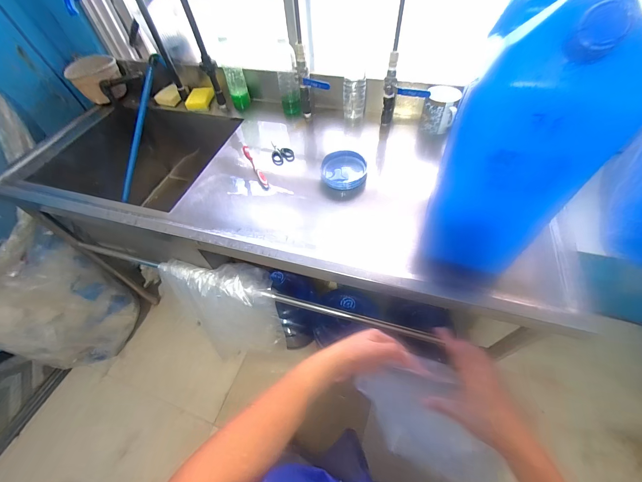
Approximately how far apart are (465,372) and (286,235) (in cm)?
42.1

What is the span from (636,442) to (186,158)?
2105 mm

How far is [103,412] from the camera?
4.182 feet

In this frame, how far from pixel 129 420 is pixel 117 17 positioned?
165.9cm

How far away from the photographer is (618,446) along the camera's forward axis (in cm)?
103.6

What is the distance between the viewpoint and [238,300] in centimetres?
87.9

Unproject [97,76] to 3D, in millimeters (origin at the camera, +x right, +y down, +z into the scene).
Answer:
(-763, -561, 960)

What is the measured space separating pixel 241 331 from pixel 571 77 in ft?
3.313

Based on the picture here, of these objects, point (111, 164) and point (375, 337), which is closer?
point (375, 337)

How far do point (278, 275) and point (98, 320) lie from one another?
79.5 centimetres

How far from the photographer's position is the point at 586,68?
26.7cm

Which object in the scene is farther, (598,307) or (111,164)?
(598,307)

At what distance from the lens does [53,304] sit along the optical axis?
1.008 metres

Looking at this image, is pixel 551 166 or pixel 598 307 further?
pixel 598 307

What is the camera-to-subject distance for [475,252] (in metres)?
0.424

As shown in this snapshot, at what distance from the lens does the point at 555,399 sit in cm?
109.3

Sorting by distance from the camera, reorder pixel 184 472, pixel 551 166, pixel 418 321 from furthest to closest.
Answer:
pixel 418 321
pixel 551 166
pixel 184 472

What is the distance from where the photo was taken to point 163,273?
3.118ft

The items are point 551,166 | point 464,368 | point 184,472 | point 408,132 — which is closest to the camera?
point 184,472

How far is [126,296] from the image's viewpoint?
1.260 m

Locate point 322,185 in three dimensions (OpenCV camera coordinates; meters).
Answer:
(0.003, -0.144, 0.723)

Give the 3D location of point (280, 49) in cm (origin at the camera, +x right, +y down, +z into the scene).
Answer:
(-12.6, -59.2, 87.1)

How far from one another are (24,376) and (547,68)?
6.412 ft
